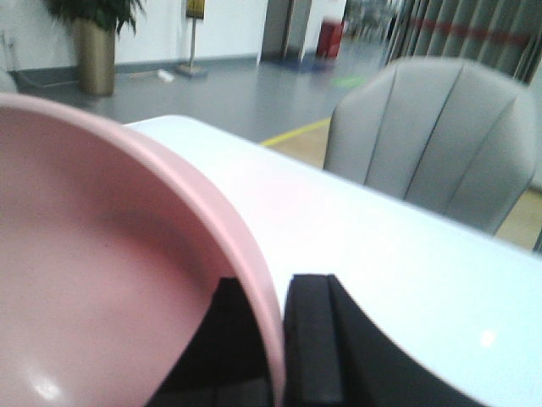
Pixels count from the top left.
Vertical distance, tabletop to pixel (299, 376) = 231 millimetres
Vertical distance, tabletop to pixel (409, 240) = 0 millimetres
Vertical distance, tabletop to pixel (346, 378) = 236 millimetres
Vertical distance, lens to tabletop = 302 millimetres
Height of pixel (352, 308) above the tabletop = 235 millimetres
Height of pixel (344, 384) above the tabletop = 235 millimetres
